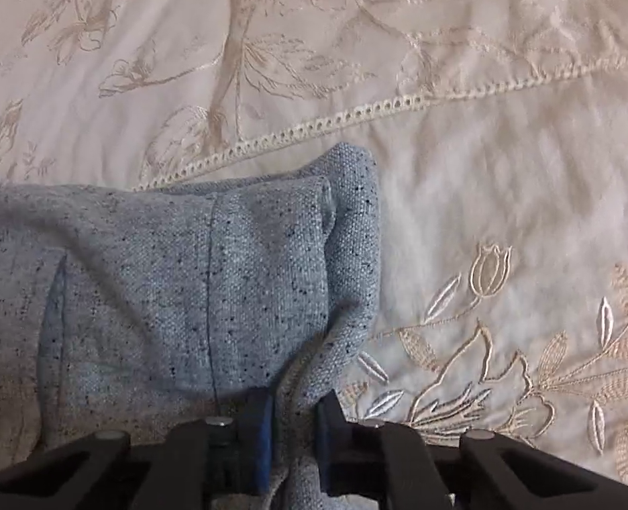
What's the distance from my viewpoint to the point at x=549, y=305?
a) 0.62m
b) 0.40m
c) 0.26m
d) 0.16m
Answer: d) 0.16m
Could you work out the distance between the point at x=549, y=305 and the point at x=463, y=161?
a) 0.07m
b) 0.04m
Answer: a) 0.07m
What's the z-distance of the point at x=584, y=218 from the camera?
a) 0.33m
b) 0.17m
c) 1.24m
d) 0.64m
Answer: b) 0.17m
How much distance lies between the point at x=179, y=305 and the point at x=584, y=218, point to point?
a) 0.71m
b) 0.33m
c) 0.15m
d) 0.07m
Answer: c) 0.15m
The point at x=567, y=423 is how far from the point at x=100, y=383?
a) 0.08m
b) 0.34m
c) 0.17m
d) 0.71m
Answer: c) 0.17m
Tell me whether the point at x=463, y=161 is closer to the camera than the point at x=179, y=305.
a) No
b) Yes
Answer: a) No
Let me know the depth of the point at x=100, y=383.
a) 0.11m
b) 0.16m
Answer: b) 0.16m
